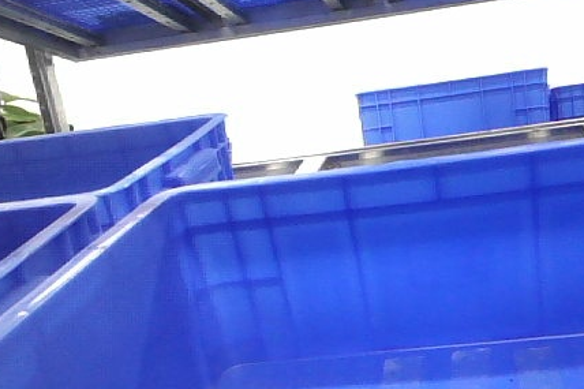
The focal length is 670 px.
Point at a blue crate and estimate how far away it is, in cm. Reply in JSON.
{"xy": [515, 98], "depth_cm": 151.8}
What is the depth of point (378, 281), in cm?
53.4
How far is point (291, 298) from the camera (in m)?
0.55
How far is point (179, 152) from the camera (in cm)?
66.8
